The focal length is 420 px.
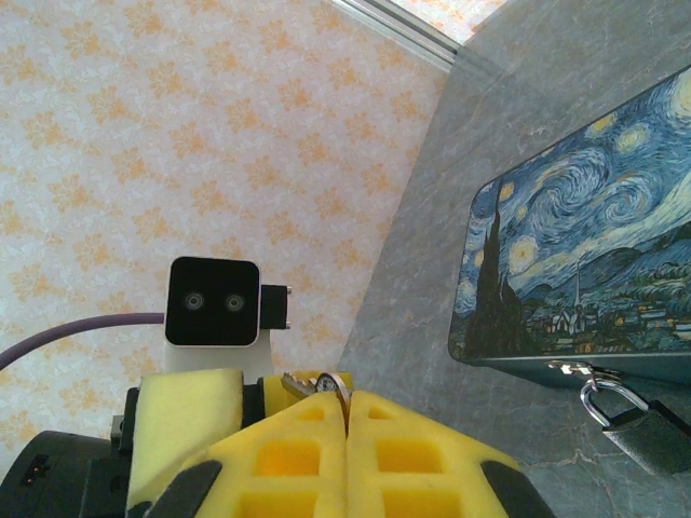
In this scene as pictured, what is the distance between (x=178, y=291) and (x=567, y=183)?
205mm

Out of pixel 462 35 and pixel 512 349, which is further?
pixel 462 35

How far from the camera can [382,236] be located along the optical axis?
2.484 ft

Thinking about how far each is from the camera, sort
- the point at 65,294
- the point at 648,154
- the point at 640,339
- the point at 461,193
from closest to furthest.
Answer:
the point at 640,339
the point at 648,154
the point at 461,193
the point at 65,294

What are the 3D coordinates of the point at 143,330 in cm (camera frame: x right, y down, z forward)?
(-32.4, 11.8, 65.8)

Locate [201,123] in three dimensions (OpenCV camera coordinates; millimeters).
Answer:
(-235, -209, 665)

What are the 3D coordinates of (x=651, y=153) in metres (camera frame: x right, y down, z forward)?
(0.133, -0.045, 0.184)

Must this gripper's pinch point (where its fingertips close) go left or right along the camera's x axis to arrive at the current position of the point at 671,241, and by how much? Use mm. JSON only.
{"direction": "right", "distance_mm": 123}

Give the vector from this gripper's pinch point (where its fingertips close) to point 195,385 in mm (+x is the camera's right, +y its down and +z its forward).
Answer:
(-42, 0, 19)

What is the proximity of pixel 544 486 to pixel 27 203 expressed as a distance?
0.718 m

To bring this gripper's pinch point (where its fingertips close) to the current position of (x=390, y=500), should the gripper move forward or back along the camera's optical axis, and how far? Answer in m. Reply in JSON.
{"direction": "back", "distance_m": 0.037}

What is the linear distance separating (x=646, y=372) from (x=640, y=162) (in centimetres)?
9.3

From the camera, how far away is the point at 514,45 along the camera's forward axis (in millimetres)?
513

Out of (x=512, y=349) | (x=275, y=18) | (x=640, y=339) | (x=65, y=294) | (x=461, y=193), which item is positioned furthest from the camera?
(x=275, y=18)

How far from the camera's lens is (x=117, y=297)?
646 mm

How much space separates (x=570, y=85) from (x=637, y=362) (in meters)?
0.303

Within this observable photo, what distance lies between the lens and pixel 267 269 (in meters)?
0.705

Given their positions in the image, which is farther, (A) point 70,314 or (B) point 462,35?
(B) point 462,35

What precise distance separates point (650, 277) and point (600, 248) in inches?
1.16

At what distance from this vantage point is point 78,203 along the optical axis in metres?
0.625

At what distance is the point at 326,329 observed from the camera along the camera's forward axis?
73.7cm

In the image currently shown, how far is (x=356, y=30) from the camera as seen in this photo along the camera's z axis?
723 millimetres

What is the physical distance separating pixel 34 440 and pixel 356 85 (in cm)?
66.8

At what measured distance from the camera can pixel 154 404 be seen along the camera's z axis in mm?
114

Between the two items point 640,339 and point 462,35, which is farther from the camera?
point 462,35

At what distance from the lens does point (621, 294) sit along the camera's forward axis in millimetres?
173

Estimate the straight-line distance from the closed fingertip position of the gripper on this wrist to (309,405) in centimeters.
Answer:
1.5
